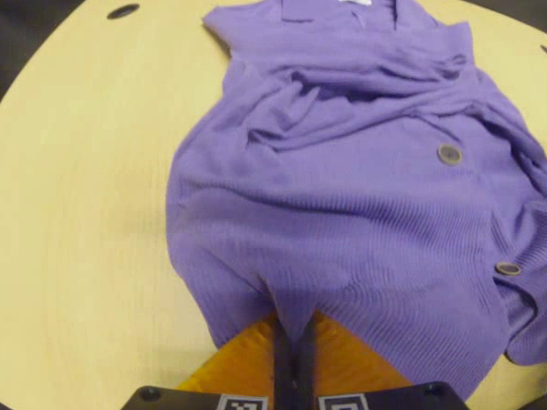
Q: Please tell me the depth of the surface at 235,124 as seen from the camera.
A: around 0.229 meters
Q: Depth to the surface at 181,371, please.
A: around 0.173 meters
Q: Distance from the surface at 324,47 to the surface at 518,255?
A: around 0.288 meters
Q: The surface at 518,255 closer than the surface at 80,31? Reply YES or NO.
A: YES
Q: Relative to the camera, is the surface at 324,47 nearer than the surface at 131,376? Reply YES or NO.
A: NO
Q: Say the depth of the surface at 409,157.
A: around 0.236 meters
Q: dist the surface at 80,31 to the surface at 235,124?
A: around 0.447 meters
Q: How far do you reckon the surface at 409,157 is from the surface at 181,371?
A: around 0.268 meters
